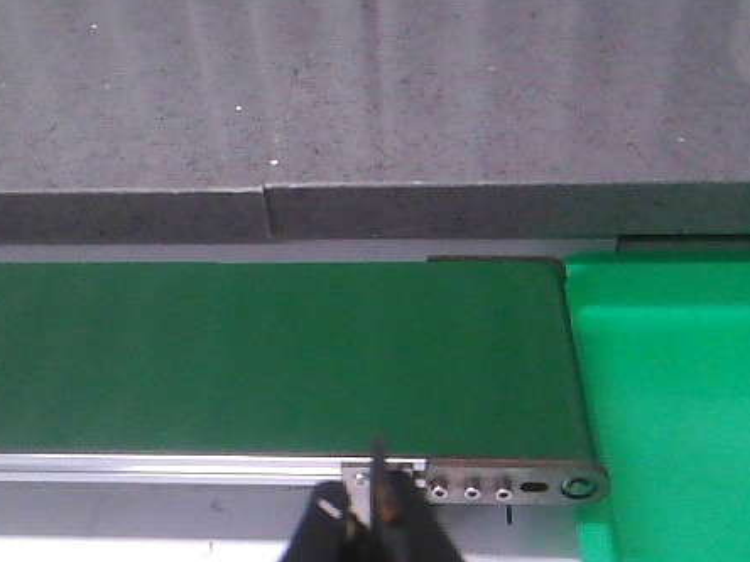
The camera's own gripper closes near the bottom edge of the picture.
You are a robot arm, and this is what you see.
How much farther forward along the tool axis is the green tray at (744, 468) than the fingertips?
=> 292 mm along the approach axis.
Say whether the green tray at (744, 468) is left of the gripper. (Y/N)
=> N
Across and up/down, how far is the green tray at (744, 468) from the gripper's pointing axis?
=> Move 204 mm right and 163 mm down.
